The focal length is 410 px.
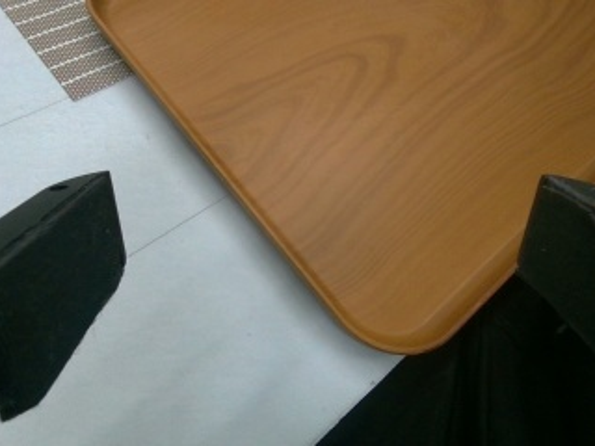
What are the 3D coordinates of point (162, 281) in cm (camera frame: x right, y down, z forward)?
(-5.7, 2.5, 17.0)

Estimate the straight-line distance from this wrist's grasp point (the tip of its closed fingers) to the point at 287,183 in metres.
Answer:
0.091

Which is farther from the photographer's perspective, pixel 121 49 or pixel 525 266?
pixel 121 49

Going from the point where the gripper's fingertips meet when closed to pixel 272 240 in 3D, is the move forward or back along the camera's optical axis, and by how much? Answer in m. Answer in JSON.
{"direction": "forward", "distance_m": 0.070}

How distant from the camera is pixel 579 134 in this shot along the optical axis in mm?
244

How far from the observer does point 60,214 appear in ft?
0.225

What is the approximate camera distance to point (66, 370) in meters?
0.148

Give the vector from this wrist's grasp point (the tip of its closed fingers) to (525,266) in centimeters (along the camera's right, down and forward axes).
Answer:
(4.4, 1.4, -2.3)

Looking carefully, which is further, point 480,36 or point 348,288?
point 480,36

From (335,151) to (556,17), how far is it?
21.6cm

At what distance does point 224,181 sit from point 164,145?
0.039m

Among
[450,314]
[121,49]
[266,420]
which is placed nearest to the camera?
[266,420]

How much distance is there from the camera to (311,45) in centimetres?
23.9

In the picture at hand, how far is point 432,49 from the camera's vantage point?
25.4 centimetres

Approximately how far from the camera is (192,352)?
15.9 centimetres

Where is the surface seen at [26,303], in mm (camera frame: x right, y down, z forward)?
(-42, 12, 61)

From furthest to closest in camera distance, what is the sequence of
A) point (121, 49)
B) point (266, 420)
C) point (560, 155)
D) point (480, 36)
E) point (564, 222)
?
point (480, 36) > point (560, 155) > point (121, 49) > point (266, 420) > point (564, 222)

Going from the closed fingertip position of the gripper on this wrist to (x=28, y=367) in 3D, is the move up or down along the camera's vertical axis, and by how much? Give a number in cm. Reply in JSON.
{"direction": "down", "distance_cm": 2.7}

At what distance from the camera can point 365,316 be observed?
6.89 inches

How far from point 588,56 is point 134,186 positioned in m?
0.307

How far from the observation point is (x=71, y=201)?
0.237 feet

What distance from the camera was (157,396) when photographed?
0.493ft

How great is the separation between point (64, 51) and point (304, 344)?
0.197 metres

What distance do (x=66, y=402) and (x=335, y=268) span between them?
0.384 feet

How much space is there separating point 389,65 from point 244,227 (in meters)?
0.136

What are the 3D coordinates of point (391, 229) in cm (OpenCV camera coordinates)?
(4.5, 0.3, 19.5)

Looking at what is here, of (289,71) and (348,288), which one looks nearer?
(348,288)
